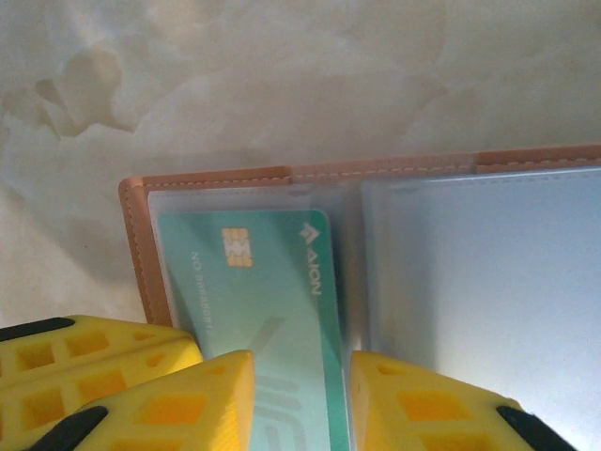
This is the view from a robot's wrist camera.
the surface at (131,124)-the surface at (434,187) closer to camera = surface at (434,187)
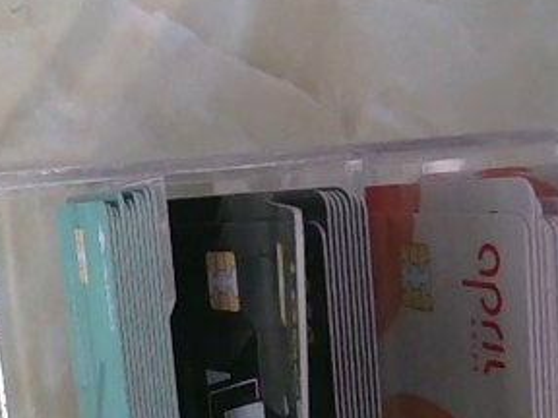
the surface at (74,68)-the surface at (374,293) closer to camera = surface at (374,293)
